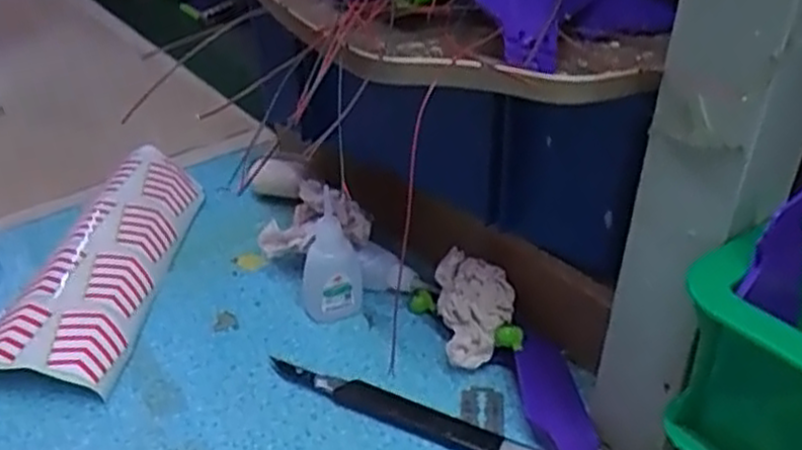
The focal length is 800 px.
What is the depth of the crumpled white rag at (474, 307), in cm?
45.4
